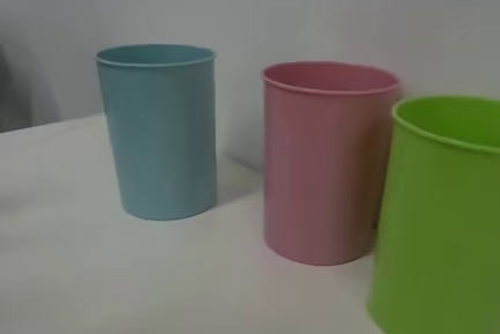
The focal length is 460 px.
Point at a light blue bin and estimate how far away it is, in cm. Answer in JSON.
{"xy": [161, 117], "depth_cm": 58.4}
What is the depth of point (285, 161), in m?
0.528
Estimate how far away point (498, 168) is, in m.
0.339
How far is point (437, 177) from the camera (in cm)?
36.8
